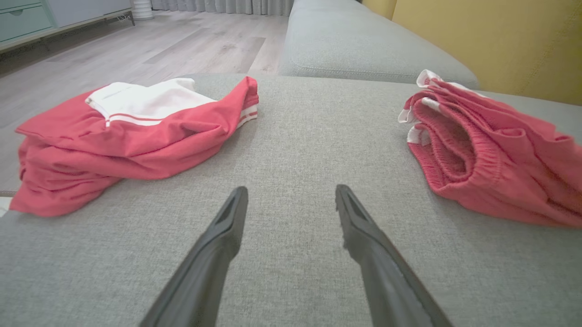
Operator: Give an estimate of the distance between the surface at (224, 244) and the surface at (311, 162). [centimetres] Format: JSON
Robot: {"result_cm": 15.1}
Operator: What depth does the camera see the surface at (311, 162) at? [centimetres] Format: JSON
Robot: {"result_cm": 21.7}
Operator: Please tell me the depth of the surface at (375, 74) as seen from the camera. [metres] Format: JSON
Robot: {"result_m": 0.563}
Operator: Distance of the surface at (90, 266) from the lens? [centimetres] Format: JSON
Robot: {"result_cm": 14.8}
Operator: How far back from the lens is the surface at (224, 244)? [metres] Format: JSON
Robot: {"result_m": 0.077}
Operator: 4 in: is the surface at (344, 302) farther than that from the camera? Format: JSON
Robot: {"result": true}
